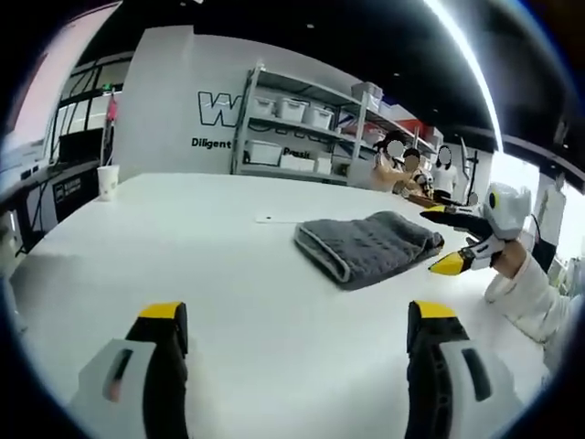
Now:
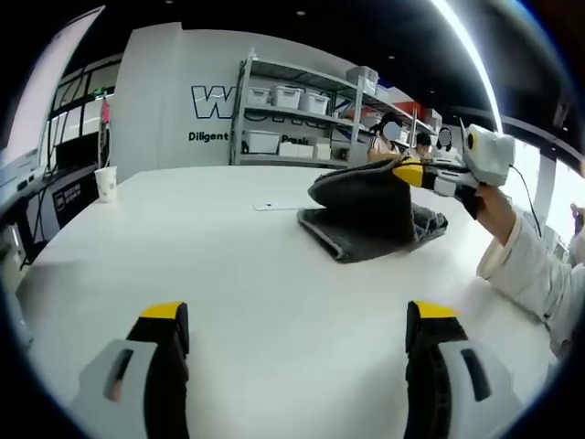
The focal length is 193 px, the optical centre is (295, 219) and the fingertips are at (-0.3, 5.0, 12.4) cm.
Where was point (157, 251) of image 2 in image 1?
[156, 252]
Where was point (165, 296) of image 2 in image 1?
[164, 296]
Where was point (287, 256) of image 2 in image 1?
[286, 269]
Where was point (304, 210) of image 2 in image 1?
[305, 225]
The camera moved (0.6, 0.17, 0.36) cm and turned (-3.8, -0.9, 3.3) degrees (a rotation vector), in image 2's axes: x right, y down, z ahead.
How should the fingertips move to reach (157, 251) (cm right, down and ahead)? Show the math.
In image 1: (156, 252)
Lens distortion: too large to triangulate
Depth ≈ 20.0 cm
Right of the camera ≈ -17.8 cm
Down from the camera ≈ 4.1 cm
Offset = (right, down, depth) - fingertips = (-17.8, 4.1, 20.0) - (-0.3, 5.0, 12.4) = (-17.5, -0.9, 7.6) cm
Between the fingers? no
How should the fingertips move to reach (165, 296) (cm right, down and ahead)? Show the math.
In image 1: (164, 296)
Lens distortion: noticeable, but triangulation still works here
With the camera's turn undone = (164, 296) rotated by (3.8, 0.9, -3.3) degrees = (176, 288)
Shift in x = 176 - 165 = 11 px
Pixels from centre = 176 - 295 = -119 px
Depth = (focal length * move right - pixels from centre * move ahead) / shift = (193 * 0.6 - (-119) * 0.36) / 11 = (115.8 - (-42.84)) / 11 = 158.64 / 11 = 14.4 cm
Right of the camera ≈ -12.5 cm
Down from the camera ≈ 7.4 cm
Offset = (right, down, depth) - fingertips = (-12.5, 7.4, 14.4) - (-0.3, 5.0, 12.4) = (-12.2, 2.4, 2.0) cm
Between the fingers? no
